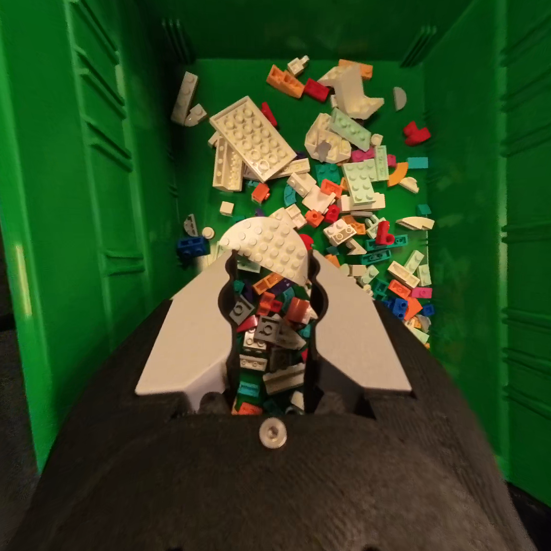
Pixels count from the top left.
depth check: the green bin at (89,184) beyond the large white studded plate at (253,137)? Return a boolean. False
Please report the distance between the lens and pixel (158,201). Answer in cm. 12.8
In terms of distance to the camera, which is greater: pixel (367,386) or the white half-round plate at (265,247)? white half-round plate at (265,247)
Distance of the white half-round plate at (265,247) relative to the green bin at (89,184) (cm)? 8.5
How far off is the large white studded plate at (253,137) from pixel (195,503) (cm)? 16.7
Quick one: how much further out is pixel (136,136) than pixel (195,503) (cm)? 7.0
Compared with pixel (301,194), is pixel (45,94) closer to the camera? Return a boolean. True
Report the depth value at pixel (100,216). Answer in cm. 8.5
